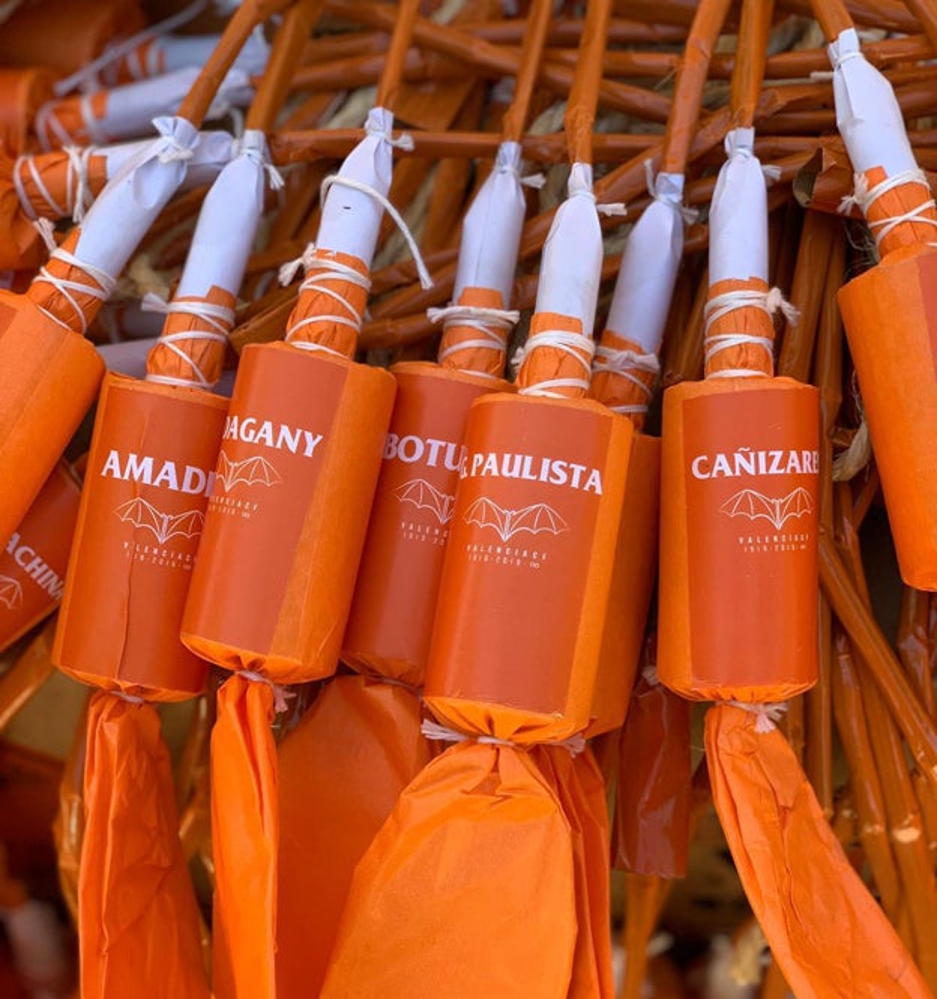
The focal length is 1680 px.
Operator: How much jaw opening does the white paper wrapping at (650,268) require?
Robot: Approximately 1.8 cm
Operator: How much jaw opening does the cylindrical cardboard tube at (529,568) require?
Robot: Approximately 4.7 cm
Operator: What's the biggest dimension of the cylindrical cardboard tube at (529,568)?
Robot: Approximately 9.7 cm
